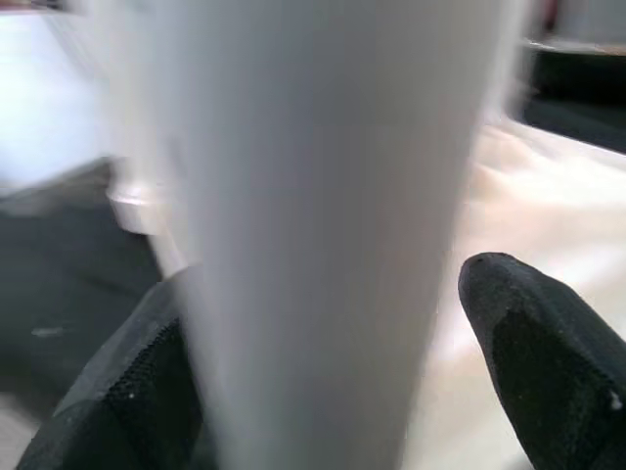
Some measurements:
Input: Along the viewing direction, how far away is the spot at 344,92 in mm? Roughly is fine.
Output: 47 mm.
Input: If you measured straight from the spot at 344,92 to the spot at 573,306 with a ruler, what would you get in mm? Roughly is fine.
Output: Roughly 54 mm in a straight line.
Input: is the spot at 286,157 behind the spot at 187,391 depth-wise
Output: no
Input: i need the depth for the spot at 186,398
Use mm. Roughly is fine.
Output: Depth: 71 mm.
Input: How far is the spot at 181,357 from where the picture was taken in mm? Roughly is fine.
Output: The depth is 67 mm.
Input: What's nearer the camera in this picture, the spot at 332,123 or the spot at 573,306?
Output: Pretty sure it's the spot at 332,123.
